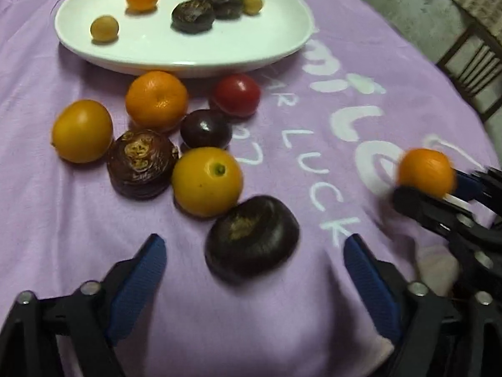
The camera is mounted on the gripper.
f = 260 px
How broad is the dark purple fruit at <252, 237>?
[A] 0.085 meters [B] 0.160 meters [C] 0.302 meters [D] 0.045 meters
[D]
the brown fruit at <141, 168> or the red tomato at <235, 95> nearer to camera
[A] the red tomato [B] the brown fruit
[B]
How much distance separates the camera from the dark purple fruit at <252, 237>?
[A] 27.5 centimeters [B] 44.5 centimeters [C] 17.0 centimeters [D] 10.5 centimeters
[D]
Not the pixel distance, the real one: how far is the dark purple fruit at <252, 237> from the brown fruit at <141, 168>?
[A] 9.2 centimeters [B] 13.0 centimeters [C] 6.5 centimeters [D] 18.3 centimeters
[C]
